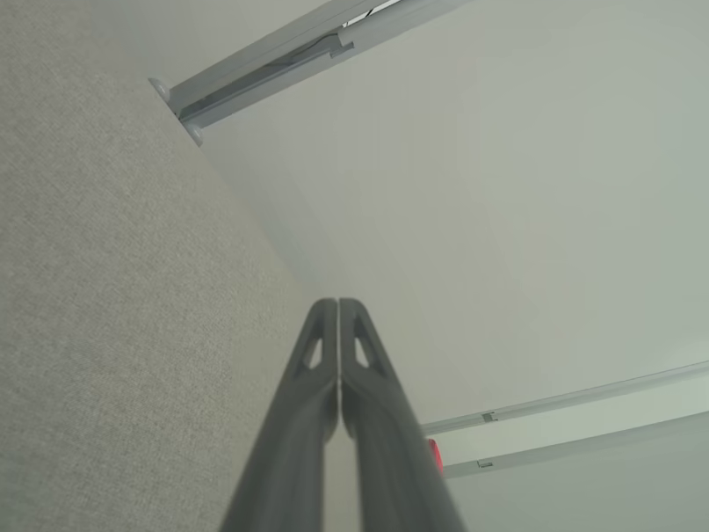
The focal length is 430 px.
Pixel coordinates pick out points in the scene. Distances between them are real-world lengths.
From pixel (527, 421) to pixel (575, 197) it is six hundred eighteen millimetres.
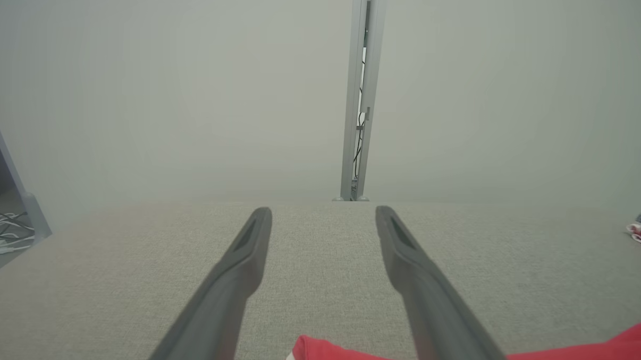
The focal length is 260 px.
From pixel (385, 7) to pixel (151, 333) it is seven hundred nine millimetres.
